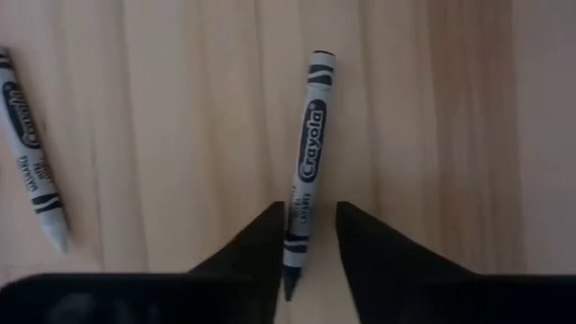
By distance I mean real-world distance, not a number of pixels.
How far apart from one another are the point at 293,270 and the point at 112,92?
0.097 m

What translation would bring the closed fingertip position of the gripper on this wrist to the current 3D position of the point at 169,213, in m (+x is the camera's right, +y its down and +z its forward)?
(-0.057, 0.000, 0.003)

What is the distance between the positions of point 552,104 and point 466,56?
32 millimetres

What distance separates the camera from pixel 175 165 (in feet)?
0.365

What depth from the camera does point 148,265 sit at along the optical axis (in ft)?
0.378

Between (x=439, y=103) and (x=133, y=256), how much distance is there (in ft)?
0.421

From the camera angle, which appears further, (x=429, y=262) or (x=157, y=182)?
(x=157, y=182)

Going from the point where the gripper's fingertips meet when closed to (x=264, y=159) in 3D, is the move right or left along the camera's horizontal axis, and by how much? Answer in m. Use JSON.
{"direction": "left", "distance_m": 0.020}

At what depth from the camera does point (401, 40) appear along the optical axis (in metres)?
0.099

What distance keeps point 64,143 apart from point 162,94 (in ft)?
0.153

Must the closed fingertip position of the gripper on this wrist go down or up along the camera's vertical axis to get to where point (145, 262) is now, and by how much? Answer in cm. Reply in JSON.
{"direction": "down", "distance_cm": 2.0}

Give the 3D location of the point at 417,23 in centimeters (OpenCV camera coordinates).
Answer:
(4.3, -4.8, 9.8)

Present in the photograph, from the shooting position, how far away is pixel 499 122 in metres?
0.097

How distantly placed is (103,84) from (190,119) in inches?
1.50

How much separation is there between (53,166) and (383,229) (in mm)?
129

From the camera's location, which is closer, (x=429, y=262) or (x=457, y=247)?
(x=429, y=262)

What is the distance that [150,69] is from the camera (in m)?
0.110

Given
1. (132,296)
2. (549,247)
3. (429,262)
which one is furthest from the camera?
(549,247)

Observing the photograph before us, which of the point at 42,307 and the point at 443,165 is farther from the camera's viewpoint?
the point at 443,165

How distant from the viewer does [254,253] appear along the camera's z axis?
6.5 cm

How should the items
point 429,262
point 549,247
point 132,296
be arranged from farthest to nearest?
point 549,247 > point 429,262 > point 132,296

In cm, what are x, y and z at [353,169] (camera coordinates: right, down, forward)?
(2.2, 0.2, 10.3)

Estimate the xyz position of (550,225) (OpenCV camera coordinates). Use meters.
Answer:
(0.087, 0.020, 0.097)

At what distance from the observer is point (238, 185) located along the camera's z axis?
109 millimetres

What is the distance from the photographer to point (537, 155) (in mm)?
96

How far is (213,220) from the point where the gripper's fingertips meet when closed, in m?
0.039

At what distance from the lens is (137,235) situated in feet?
0.377
